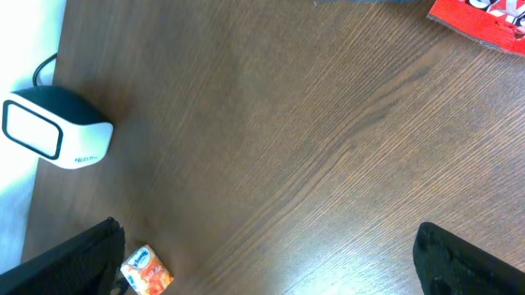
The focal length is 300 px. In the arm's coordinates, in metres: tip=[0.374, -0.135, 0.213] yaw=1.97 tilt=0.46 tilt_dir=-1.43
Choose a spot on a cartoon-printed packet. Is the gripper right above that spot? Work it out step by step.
Cartoon-printed packet: at (510, 15)
Spot straight below the gripper: (370, 97)
Offset right in the image: about 0.087 m
Offset up in the image: about 0.071 m
Image right, in the arm's axes = (cos(yaw), sin(yaw)) = (cos(1.97), sin(1.97)) = (-0.389, 0.921)
Image up, in the arm's axes = (-sin(yaw), cos(yaw)) = (-0.921, -0.389)
Move = offset right * image right + offset up * image up = 0.087 * (-0.389, 0.921) + 0.071 * (-0.921, -0.389) = (-0.099, 0.053) m
Goal = tip + move = (0.374, -0.135) + (-0.099, 0.053) = (0.275, -0.082) m
Distance to move = sqrt((-0.099)^2 + 0.053^2) = 0.112 m
Lined up (within 0.02 m)? 0.112 >= 0.02, so no
